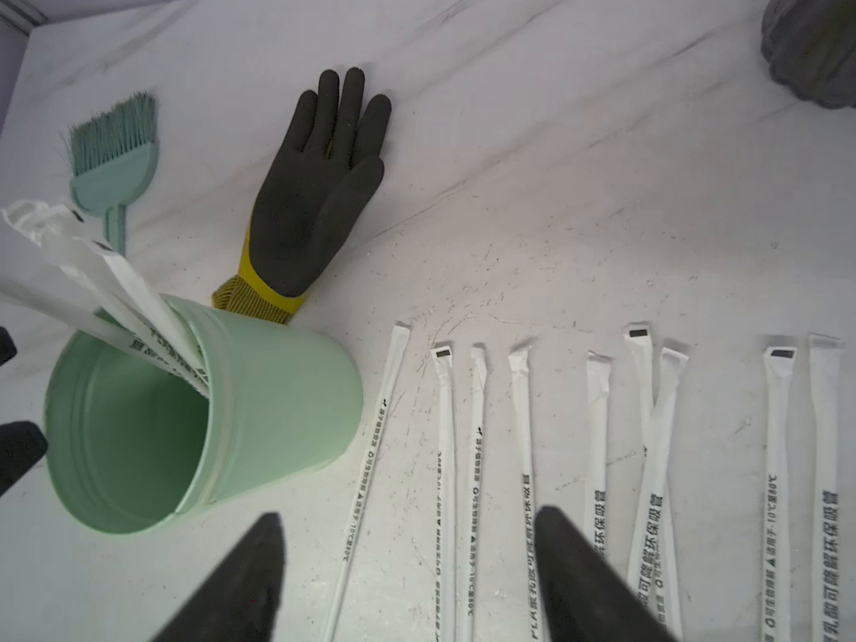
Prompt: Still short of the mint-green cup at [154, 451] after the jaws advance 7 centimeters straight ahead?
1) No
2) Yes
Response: 2

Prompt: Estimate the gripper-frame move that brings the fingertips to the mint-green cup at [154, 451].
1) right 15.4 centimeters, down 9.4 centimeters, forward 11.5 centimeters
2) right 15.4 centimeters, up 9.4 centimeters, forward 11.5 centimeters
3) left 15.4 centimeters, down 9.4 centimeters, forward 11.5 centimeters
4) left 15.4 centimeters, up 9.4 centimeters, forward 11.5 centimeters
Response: 3

